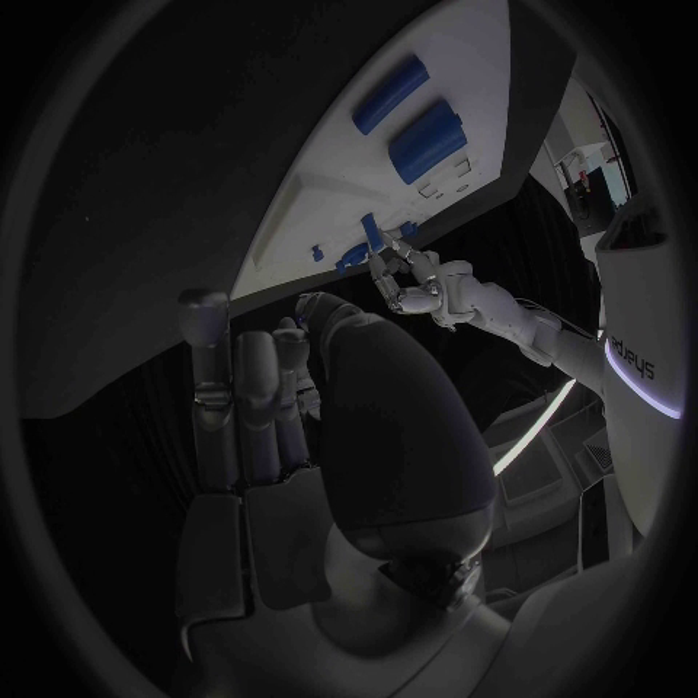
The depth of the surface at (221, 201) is 11.3 centimetres.
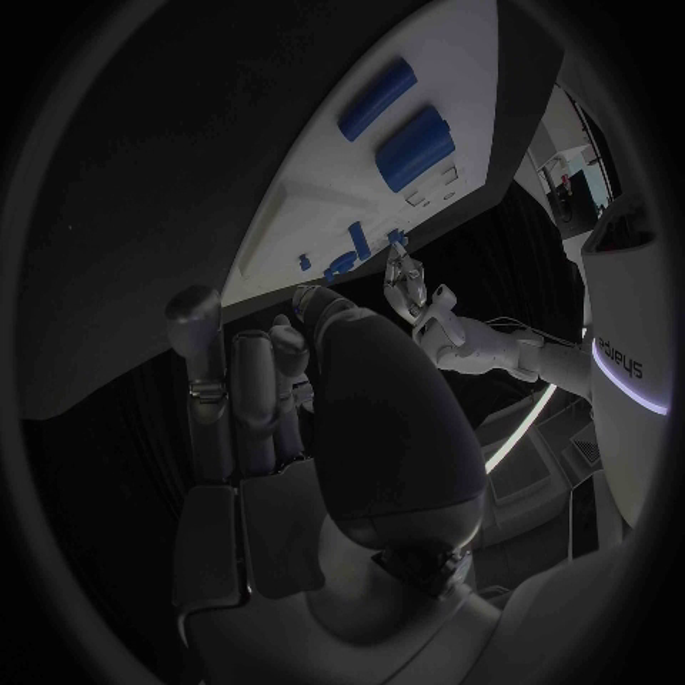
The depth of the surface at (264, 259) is 17.8 centimetres.
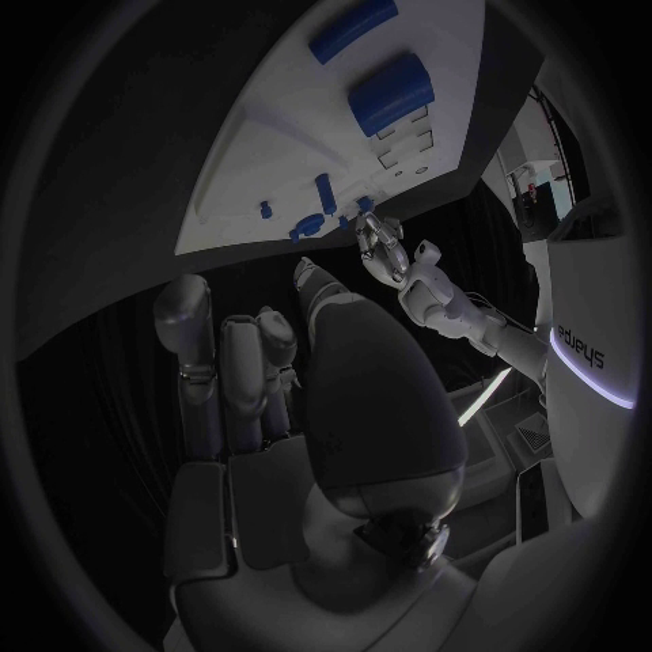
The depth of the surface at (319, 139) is 13.9 centimetres.
